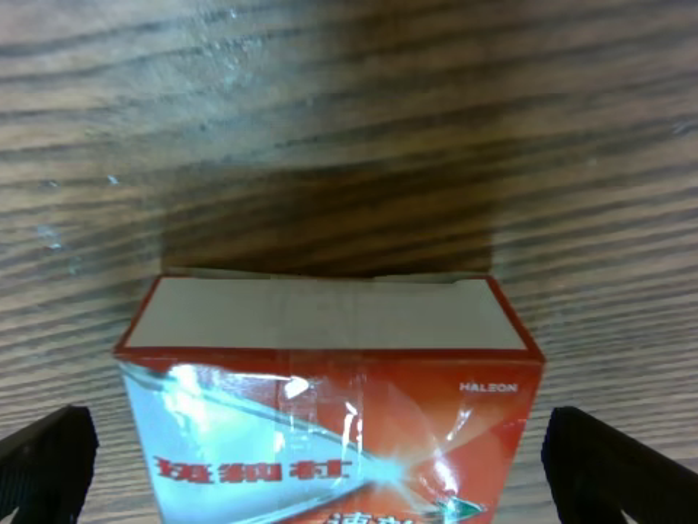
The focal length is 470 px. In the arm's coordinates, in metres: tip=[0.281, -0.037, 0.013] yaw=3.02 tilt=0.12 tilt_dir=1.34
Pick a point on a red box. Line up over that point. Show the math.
Red box: at (332, 393)
Going straight down, the gripper lands at: (311, 433)
Offset right in the image: about 0.003 m
Offset up in the image: about 0.020 m
Image right, in the arm's axes = (cos(yaw), sin(yaw)) = (cos(3.02), sin(3.02)) = (-0.993, 0.121)
Image up, in the arm's axes = (-sin(yaw), cos(yaw)) = (-0.121, -0.993)
Move = offset right * image right + offset up * image up = 0.003 * (-0.993, 0.121) + 0.020 * (-0.121, -0.993) = (-0.005, -0.019) m
Target = tip + move = (0.281, -0.037) + (-0.005, -0.019) = (0.276, -0.056) m
Length of the move = sqrt((-0.005)^2 + (-0.019)^2) = 0.01965 m
Lined up to begin with (within 0.02 m)? 0.01965 < 0.02, so yes
